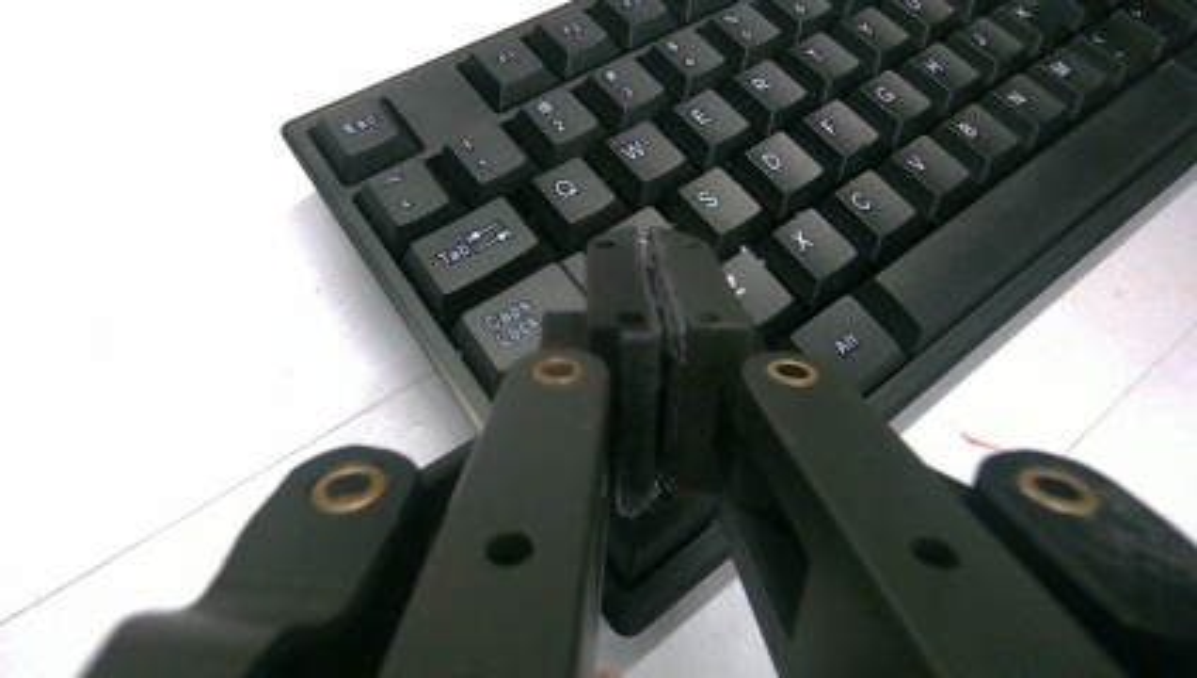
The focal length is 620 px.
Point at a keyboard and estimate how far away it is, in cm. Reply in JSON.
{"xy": [904, 148], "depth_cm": 13.8}
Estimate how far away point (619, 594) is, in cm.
9.7
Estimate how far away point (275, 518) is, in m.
0.055
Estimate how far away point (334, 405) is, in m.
0.125
